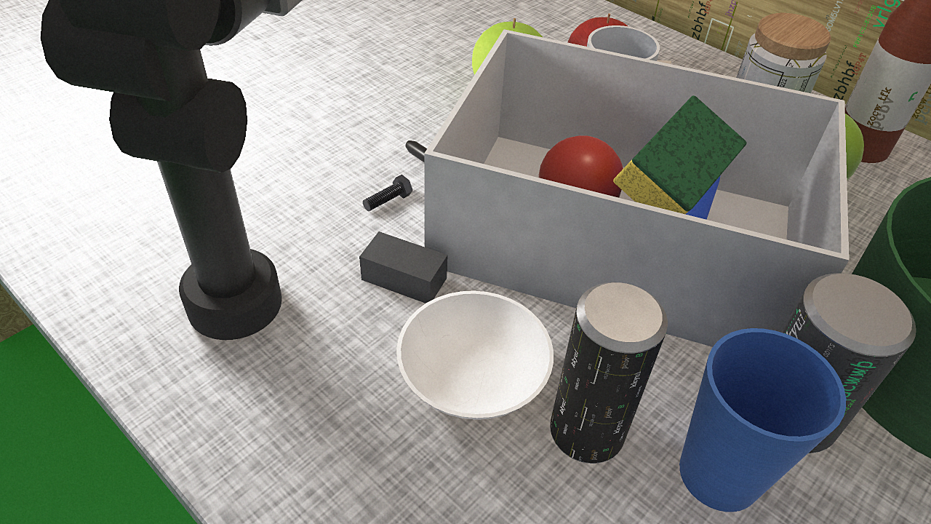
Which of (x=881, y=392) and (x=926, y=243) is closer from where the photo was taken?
(x=881, y=392)

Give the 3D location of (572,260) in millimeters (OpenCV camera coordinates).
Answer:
(83, -1, 564)

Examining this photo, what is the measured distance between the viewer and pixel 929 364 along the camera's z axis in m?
0.477

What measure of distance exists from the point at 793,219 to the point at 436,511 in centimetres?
41.5

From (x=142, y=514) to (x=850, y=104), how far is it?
111.3 cm

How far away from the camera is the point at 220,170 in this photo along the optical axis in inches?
17.84

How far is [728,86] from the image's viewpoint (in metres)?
0.632

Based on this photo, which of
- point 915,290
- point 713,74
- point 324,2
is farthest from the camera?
point 324,2

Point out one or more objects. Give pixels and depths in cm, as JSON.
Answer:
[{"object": "block", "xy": [404, 267], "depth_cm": 58.4}, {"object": "can", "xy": [606, 370], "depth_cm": 42.1}]

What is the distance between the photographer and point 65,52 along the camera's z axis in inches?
15.58

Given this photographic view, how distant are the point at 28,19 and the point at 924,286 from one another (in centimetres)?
101.2

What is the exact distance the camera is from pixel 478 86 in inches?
24.37

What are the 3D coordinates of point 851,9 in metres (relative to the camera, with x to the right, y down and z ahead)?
(0.503, -0.329, 0.949)

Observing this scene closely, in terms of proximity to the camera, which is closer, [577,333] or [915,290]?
[577,333]

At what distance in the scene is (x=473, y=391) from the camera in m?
0.534

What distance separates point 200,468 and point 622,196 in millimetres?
437

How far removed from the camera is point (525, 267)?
58.6cm

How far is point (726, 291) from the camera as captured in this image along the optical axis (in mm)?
532
